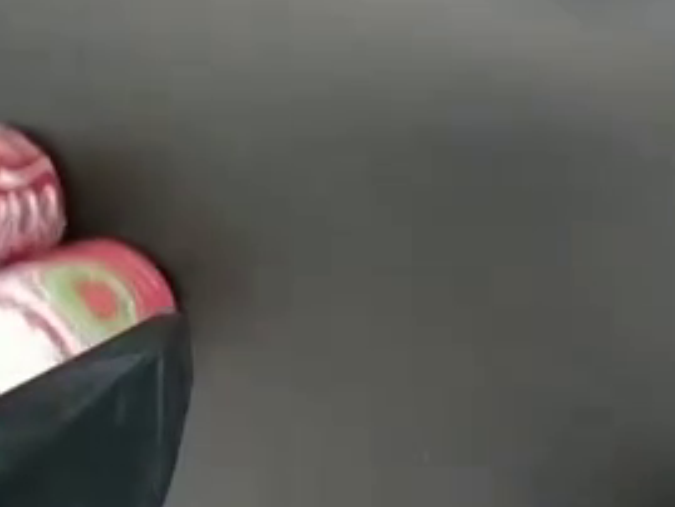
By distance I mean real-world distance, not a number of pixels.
What's the as-the-crow-flies distance from pixel (61,224) to pixel (573,390)?
21.9 centimetres
What's the as-the-crow-flies distance from pixel (151,174) to pixel (227,267)?
4.9 centimetres
What's the as-the-crow-flies distance from pixel (222,23) to pixel (515,350)?
17.5 centimetres
